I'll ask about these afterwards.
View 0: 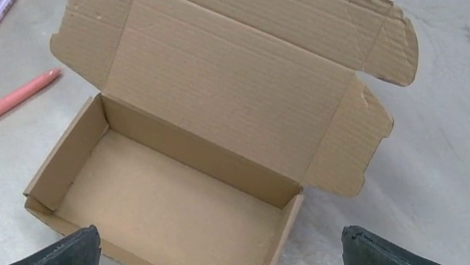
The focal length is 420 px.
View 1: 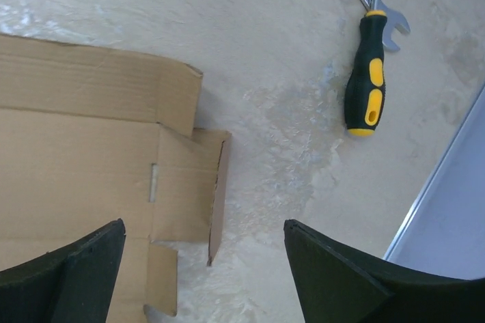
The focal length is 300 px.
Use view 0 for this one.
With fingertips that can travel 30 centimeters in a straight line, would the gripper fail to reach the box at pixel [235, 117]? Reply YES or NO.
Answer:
NO
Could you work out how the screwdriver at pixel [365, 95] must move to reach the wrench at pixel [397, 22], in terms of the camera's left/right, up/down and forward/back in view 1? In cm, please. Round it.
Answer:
4 right, then 7 up, then 3 forward
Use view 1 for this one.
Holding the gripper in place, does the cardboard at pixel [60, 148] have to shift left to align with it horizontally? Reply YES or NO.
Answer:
NO
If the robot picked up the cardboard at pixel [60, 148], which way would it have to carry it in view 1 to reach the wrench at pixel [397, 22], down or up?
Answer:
up
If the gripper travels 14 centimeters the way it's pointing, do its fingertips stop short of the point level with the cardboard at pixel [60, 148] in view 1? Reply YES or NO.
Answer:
NO
